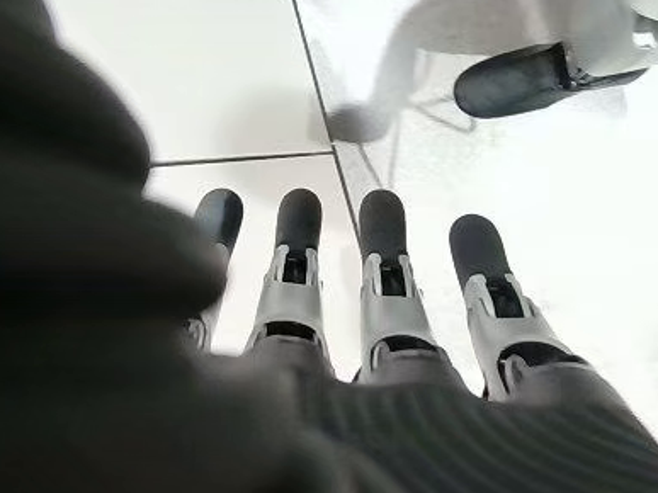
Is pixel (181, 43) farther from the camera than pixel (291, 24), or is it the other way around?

Of pixel (181, 43) and pixel (291, 24), the more remote from the camera is pixel (291, 24).

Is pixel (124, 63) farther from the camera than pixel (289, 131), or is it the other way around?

Of pixel (124, 63) and pixel (289, 131), the more remote from the camera is pixel (289, 131).

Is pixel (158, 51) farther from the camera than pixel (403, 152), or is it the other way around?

Of pixel (158, 51) and pixel (403, 152), the more remote from the camera is pixel (403, 152).

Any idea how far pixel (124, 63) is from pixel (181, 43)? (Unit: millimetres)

The distance separating pixel (124, 63) and pixel (181, 43) is roughly 63 mm.

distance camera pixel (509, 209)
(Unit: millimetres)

Seen from the camera, pixel (509, 209) lies at a depth of 554 mm.

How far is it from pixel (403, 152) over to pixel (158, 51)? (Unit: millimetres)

In the real scene, pixel (403, 152) and pixel (158, 51) are separated by 345 mm, point to point.

